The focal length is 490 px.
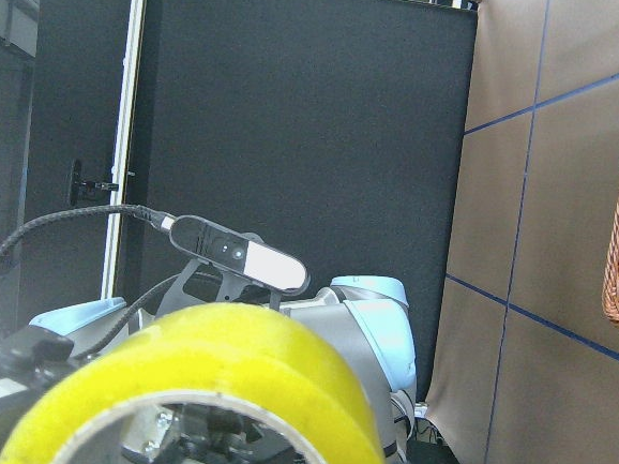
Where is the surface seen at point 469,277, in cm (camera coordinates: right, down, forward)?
(39.9, 11.2, 122.9)

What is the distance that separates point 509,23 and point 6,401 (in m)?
1.220

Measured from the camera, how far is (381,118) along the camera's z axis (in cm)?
139.4

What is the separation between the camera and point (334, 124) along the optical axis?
139.3cm

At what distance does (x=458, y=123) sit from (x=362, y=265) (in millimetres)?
488

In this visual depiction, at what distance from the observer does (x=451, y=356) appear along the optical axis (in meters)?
1.290

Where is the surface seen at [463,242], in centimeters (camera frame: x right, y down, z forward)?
(40.5, 2.8, 129.8)

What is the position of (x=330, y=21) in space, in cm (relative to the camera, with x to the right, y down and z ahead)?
(5.8, -58.5, 137.0)

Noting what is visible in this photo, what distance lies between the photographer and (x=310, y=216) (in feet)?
4.633

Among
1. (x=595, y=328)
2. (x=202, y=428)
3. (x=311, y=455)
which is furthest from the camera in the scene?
(x=595, y=328)

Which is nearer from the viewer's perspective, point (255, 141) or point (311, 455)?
point (311, 455)

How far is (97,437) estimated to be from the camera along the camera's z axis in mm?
111

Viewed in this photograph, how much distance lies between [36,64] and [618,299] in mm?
1427

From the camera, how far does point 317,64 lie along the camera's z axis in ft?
4.522

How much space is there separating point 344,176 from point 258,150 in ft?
0.828

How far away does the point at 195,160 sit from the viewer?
1.388 m

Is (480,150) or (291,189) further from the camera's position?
(291,189)

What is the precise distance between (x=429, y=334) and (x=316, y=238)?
1.422 feet

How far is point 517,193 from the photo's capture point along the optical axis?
100.9cm

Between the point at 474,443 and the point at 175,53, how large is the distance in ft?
4.059

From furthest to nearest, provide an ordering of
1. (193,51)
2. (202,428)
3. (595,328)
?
(193,51), (595,328), (202,428)

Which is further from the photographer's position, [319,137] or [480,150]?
[319,137]

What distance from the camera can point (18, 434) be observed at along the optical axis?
10.7cm
